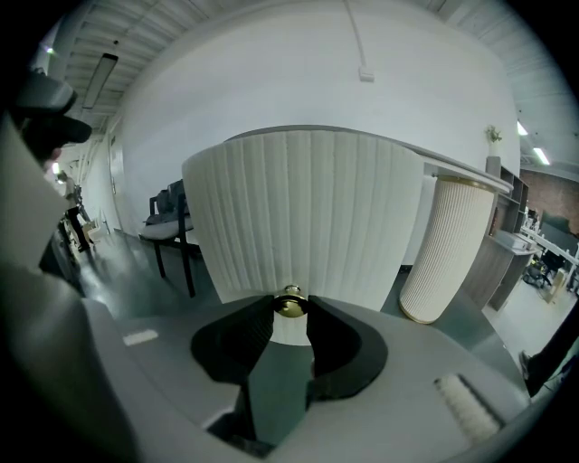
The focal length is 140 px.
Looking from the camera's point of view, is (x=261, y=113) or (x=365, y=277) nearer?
(x=365, y=277)

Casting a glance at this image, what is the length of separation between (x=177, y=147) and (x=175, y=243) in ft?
3.133

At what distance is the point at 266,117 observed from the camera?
0.670m

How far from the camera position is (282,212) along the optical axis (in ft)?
0.305

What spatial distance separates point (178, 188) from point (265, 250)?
1.162m

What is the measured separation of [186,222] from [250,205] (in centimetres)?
95.5

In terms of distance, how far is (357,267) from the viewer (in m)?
0.102

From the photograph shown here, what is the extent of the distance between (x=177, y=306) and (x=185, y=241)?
438 millimetres

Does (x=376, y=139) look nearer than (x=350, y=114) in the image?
Yes

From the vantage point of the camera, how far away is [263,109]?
2.148 ft

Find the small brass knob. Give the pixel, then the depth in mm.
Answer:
[289, 305], 94 mm

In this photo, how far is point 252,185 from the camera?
8.7cm

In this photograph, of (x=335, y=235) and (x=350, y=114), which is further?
(x=350, y=114)

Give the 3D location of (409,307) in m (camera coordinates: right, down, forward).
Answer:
(0.621, 0.413, 0.530)

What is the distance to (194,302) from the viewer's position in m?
0.697

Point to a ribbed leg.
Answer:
(448, 249)

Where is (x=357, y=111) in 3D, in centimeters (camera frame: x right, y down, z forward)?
(36.3, -65.4, 56.9)

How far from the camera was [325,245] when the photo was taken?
0.321 ft

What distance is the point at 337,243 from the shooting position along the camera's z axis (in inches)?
3.83
